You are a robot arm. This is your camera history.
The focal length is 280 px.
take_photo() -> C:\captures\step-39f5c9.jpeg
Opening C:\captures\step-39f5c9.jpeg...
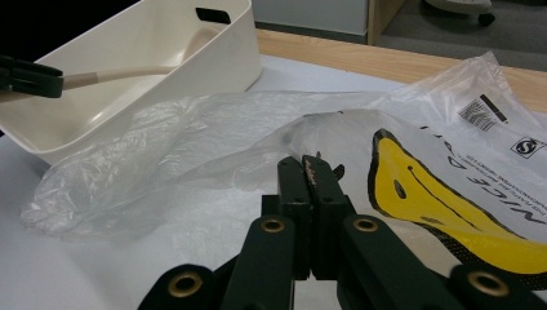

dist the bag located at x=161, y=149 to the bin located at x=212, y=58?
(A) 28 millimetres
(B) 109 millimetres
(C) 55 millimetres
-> B
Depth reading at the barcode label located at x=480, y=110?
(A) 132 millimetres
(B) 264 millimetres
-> B
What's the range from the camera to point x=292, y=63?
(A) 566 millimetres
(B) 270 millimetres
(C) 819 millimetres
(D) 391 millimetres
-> D
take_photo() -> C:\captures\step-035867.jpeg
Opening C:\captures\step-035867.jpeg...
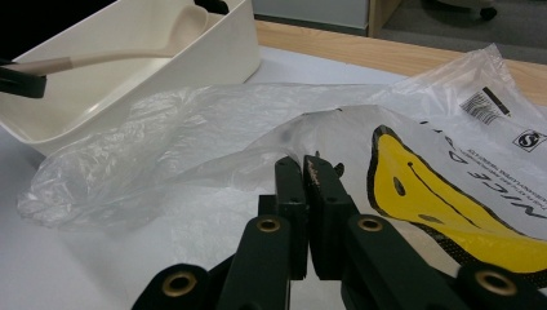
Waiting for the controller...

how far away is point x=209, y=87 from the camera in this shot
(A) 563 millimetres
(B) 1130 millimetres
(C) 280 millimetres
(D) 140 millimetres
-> C
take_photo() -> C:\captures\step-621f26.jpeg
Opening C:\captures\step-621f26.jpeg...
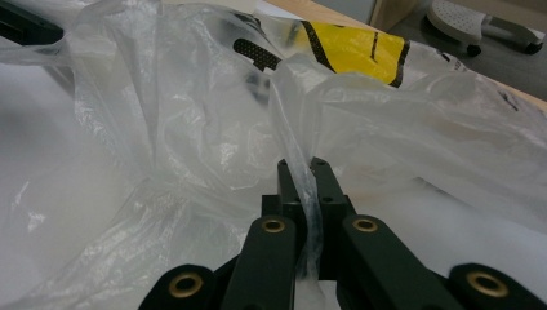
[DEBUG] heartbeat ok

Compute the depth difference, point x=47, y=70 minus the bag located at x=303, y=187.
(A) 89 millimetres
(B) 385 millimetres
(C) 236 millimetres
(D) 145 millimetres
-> C
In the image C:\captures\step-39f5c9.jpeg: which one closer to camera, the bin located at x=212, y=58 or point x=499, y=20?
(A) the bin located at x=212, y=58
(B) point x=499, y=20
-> A
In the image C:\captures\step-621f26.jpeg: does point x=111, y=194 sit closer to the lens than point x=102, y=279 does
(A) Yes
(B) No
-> B
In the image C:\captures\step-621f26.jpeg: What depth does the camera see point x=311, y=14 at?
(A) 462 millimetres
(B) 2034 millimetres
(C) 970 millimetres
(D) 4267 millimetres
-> A
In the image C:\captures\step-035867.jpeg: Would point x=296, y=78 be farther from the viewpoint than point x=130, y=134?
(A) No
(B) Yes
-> B
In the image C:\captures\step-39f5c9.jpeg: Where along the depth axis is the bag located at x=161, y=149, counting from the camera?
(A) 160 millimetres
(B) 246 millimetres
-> B
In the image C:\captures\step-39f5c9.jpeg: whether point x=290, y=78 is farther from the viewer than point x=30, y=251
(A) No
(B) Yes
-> B
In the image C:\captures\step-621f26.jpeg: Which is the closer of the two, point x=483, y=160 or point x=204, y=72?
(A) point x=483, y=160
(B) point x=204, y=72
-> B
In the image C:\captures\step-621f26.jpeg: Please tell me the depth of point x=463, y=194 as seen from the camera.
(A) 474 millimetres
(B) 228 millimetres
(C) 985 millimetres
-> B
